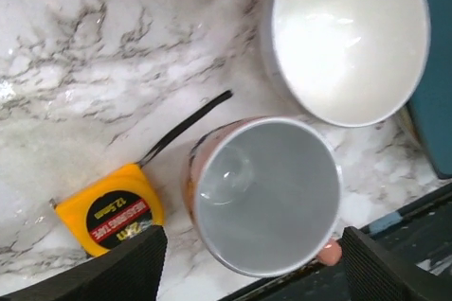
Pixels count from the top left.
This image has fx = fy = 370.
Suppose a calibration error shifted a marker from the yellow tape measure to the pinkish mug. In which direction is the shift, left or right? Right.
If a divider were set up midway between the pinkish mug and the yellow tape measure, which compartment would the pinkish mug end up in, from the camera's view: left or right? Right.
